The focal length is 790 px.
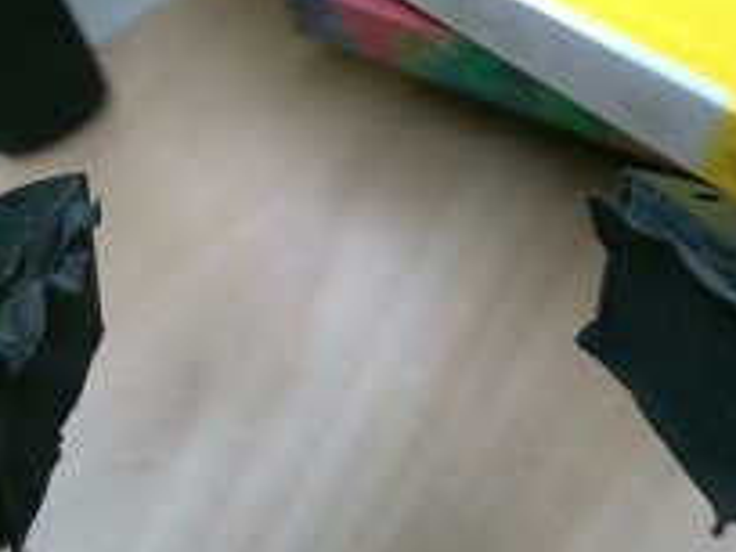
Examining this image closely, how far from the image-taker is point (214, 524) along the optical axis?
156mm

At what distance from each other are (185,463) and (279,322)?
3.7 centimetres

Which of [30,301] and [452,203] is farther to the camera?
[452,203]

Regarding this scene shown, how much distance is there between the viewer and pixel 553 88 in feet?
0.505

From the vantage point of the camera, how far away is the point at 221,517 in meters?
0.156

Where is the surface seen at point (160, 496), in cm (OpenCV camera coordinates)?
(-4.3, 4.5, 16.0)

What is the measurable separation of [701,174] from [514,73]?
4.6 centimetres

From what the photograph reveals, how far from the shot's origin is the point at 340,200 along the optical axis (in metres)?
0.192

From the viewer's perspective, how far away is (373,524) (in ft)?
0.503

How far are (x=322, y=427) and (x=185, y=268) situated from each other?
5.3 centimetres

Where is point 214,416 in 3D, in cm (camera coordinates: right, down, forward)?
(-3.3, 3.0, 16.7)

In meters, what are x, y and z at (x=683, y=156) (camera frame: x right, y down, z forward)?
(0.048, -0.019, 0.125)

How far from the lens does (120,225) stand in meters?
0.195

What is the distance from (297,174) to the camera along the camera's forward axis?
0.197 meters

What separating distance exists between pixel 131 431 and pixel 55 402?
9.1 centimetres

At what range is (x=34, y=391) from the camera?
0.248 ft

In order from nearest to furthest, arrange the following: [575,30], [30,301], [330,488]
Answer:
[30,301] < [575,30] < [330,488]

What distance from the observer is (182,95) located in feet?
0.706

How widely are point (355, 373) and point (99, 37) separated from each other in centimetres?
13.6

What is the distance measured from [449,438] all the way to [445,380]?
0.012m

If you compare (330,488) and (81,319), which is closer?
(81,319)

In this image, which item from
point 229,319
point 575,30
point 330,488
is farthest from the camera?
point 229,319

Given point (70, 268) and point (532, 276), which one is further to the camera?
point (532, 276)
